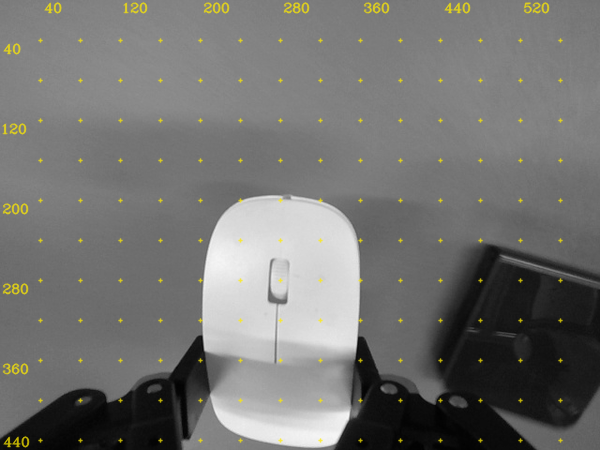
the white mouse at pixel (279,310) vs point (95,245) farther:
Point (95,245)
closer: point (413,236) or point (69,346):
Point (413,236)
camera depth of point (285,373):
5 inches
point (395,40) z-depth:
6 inches
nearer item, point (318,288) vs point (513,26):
Point (318,288)
